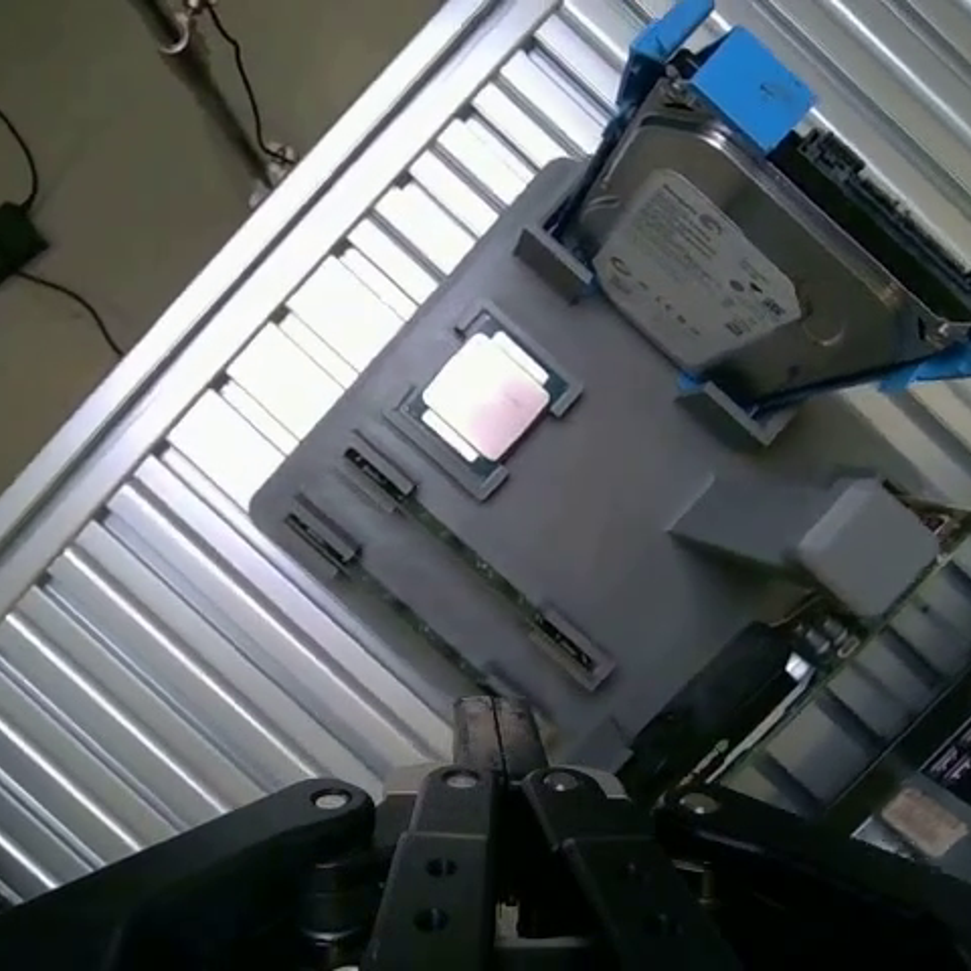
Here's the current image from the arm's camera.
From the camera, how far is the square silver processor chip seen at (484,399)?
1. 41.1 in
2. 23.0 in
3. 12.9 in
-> 3.
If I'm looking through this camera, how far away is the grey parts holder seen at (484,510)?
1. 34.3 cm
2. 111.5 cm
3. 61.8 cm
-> 1.
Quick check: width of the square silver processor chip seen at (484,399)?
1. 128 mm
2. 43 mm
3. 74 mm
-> 2.
